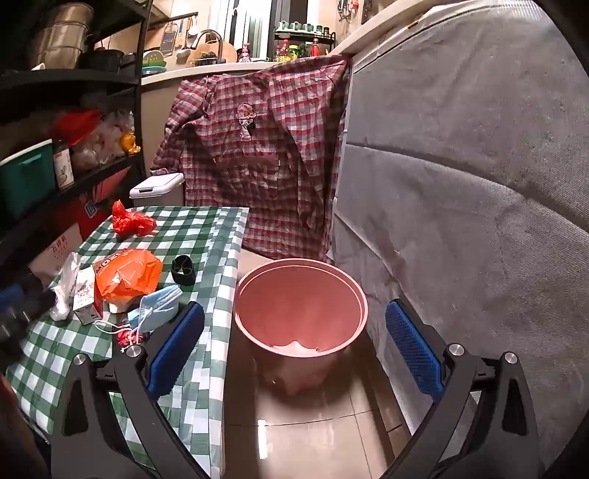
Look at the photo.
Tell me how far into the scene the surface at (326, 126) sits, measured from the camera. ~567mm.
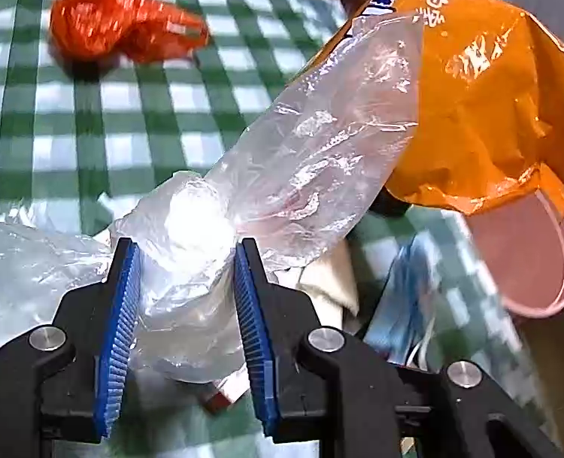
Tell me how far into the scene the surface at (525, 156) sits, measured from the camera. ~205mm.
